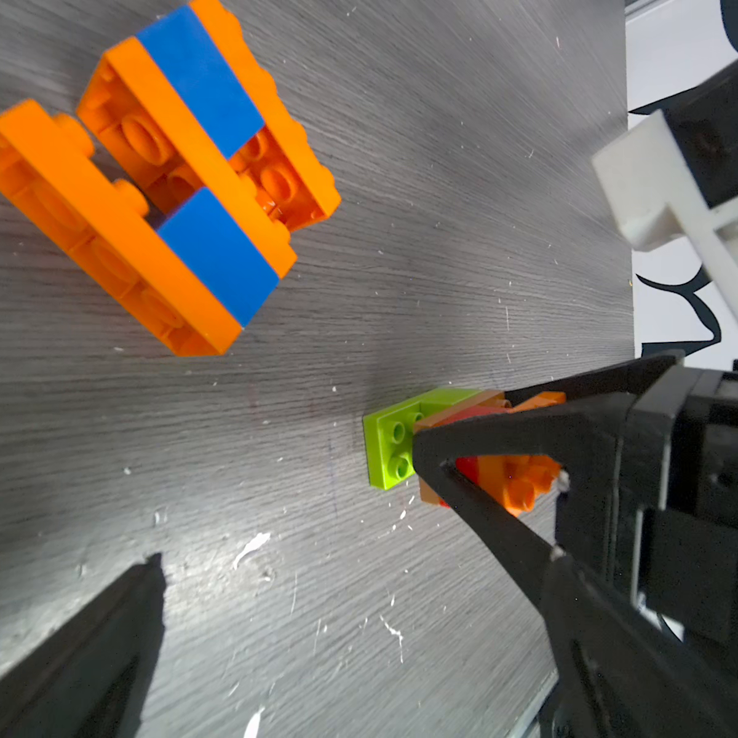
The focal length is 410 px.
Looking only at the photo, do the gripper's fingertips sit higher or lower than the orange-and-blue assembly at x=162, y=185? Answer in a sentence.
In the photo, the gripper's fingertips appear lower than the orange-and-blue assembly at x=162, y=185.

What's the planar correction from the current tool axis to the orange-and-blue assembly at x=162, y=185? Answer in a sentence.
To line the gripper up with the orange-and-blue assembly at x=162, y=185 in its own frame, it should move 0.054 m left and 0.075 m up.

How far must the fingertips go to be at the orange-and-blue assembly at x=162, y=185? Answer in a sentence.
The straight-line distance between the gripper tips and the orange-and-blue assembly at x=162, y=185 is 0.115 m.

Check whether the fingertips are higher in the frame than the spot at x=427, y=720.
Yes.

